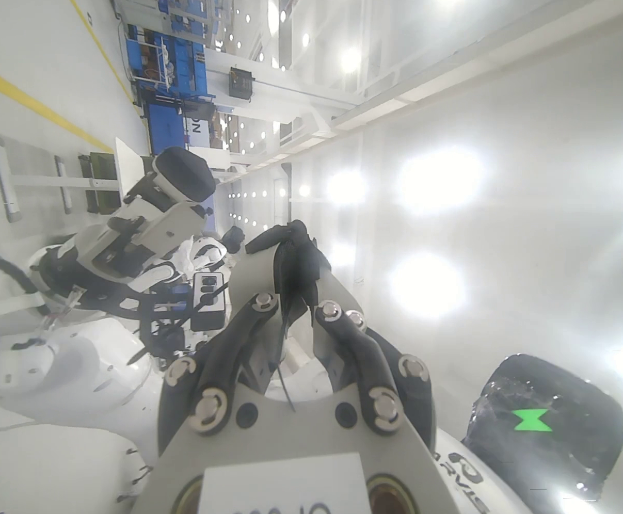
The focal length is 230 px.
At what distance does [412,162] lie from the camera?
4.32m

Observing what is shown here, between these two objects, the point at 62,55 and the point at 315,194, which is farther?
the point at 315,194

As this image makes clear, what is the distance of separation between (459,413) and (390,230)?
347.8 cm

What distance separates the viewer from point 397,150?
14.811ft

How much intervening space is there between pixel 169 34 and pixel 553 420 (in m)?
6.36

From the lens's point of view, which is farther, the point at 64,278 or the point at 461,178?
the point at 461,178

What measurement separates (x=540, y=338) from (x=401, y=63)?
4.97 metres

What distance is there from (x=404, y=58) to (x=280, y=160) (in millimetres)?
3834

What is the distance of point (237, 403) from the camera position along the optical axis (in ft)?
0.21

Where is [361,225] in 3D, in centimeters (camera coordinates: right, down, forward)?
(113.0, -72.6, 527.8)

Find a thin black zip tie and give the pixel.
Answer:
(286, 389)

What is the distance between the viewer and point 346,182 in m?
5.50

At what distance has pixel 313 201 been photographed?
20.581 feet

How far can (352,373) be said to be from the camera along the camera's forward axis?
7.6 centimetres

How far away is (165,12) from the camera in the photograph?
353.6cm

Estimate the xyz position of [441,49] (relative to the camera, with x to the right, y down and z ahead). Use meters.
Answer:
(2.050, -3.304, 3.653)

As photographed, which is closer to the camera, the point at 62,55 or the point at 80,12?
the point at 62,55

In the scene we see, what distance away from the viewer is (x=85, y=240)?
0.593 ft
